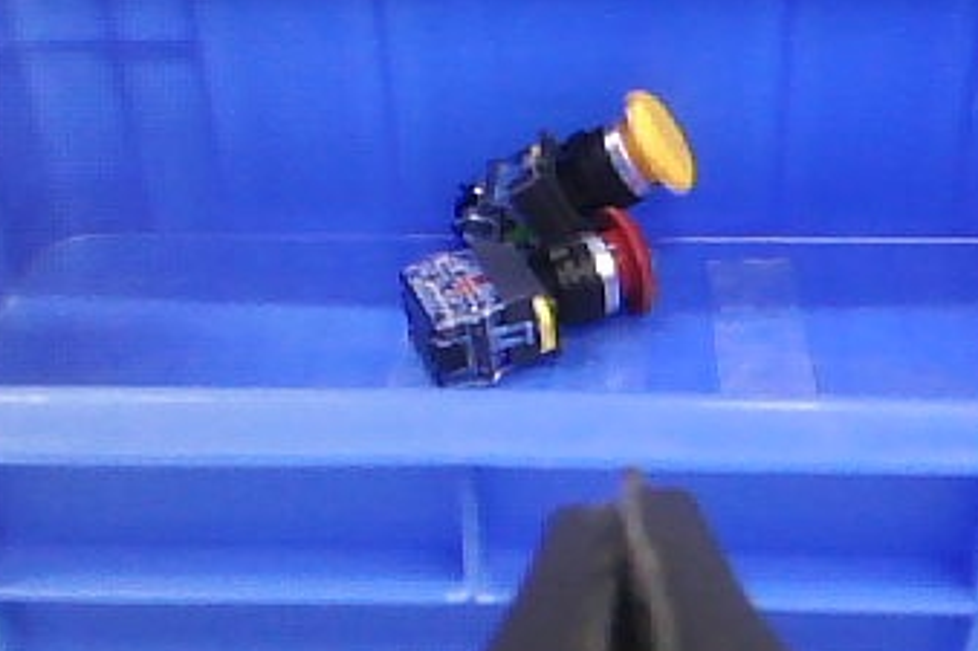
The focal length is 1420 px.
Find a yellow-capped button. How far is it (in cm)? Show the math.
Location: (649, 149)
Endpoints: (631, 93), (680, 191)
Span in the image = √((680 - 631)² + (191 - 93)²) = 110 px
True span ≈ 3.7 cm
Distance = focal length × true span / span in the image = 1420 × 3.7 / 110 = 47.8 cm
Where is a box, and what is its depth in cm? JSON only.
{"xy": [609, 429], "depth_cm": 18.2}
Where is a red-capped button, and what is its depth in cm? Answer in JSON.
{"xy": [614, 270], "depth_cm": 46.7}
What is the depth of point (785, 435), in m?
0.180
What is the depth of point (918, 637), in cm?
19.9
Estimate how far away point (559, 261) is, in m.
0.467
